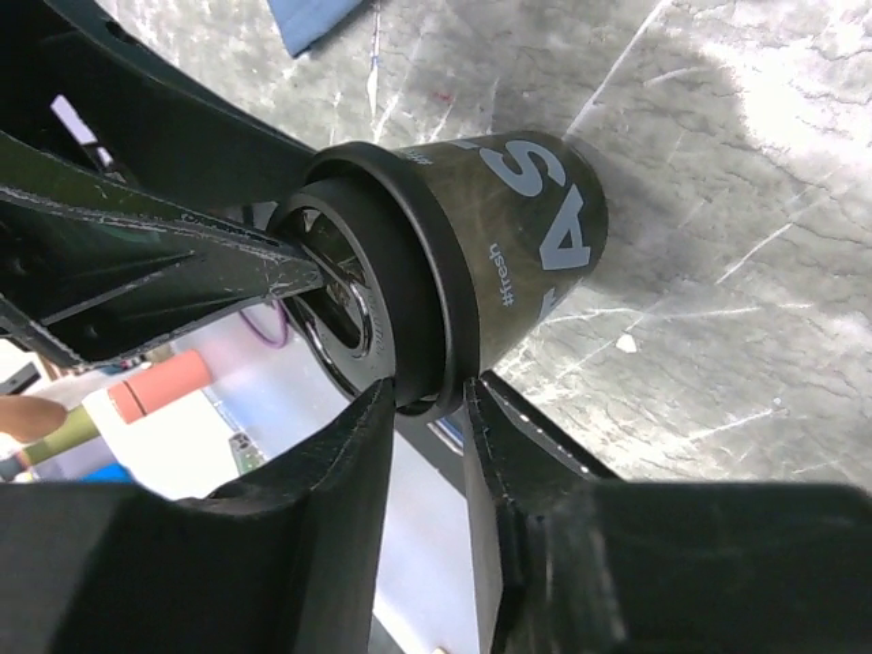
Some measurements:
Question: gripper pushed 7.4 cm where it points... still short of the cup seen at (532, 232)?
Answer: No.

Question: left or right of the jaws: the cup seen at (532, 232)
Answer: Right.

